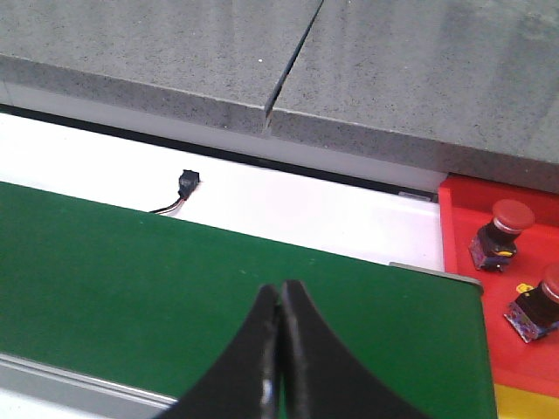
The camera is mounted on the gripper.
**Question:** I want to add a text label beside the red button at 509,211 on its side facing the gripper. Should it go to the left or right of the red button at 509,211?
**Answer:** left

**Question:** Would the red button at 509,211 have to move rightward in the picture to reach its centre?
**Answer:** no

